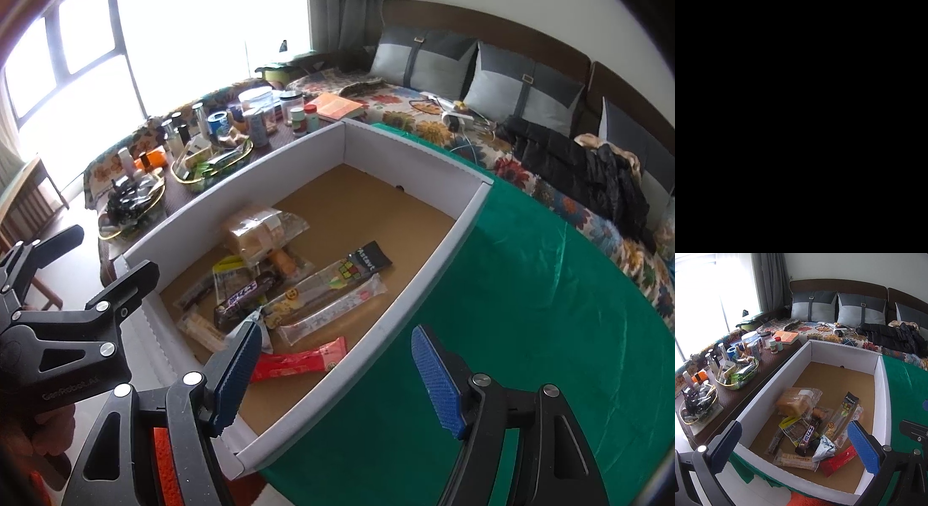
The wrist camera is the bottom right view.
Ranking the white box at 880,400 and point 728,337 by depth, the farther comes out as point 728,337.
From where the picture was taken, point 851,483 is about 19.1 centimetres away.
distance from the white box at 880,400 to point 728,337 is roughly 124.5 centimetres
Measured from the camera, point 789,285 is 141.9 centimetres away.
Taking depth into account, point 849,285 and point 754,448 are 169.8 centimetres apart.
The Euclidean distance from point 789,285 to point 851,483 measures 201.1 centimetres.
Of point 745,396 and point 849,285, the camera is closer to point 745,396.
Point 716,310 lies at a distance from point 745,396 of about 142.2 centimetres.
